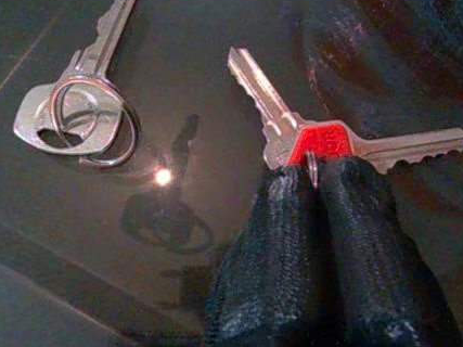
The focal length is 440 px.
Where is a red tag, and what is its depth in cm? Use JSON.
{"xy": [325, 140], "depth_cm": 10.7}
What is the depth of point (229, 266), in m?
0.069
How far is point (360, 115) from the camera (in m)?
0.149
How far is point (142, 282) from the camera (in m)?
0.121
